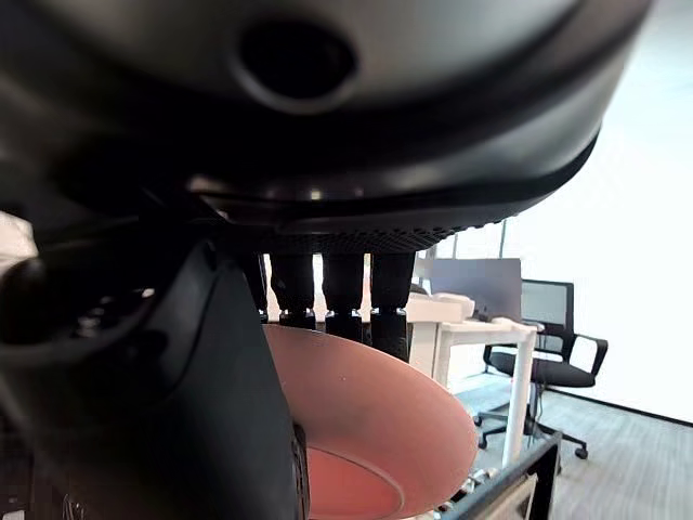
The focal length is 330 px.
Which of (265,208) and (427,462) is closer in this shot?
(265,208)

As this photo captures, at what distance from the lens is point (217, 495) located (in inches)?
2.47

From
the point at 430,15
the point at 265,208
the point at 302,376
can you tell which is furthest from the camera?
the point at 302,376

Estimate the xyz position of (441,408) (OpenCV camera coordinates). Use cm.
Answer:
(3.2, 4.5, 10.8)

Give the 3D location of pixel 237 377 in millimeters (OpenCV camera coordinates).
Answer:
(-21, 21, 64)

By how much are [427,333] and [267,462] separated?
74.3 centimetres

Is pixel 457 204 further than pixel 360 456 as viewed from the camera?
No

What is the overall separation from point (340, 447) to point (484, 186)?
0.287 ft

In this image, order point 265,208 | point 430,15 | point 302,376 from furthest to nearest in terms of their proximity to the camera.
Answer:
point 302,376
point 265,208
point 430,15

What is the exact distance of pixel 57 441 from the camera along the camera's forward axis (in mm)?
51

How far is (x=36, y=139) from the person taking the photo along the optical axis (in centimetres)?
4.7

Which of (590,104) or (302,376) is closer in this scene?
(590,104)

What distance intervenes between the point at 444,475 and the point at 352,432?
4.4 centimetres

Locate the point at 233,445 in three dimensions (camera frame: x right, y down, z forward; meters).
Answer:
(-0.021, 0.033, 0.063)

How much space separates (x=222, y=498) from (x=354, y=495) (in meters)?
0.099

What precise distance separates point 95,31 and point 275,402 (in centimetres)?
7.0

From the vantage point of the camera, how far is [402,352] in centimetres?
13.2

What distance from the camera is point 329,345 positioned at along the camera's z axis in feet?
0.334

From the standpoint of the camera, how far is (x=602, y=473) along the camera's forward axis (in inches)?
54.47

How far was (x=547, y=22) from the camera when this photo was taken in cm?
4.1

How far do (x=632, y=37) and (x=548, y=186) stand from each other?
1.06 inches

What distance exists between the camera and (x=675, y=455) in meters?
1.553

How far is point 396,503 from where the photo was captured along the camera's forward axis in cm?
13.4
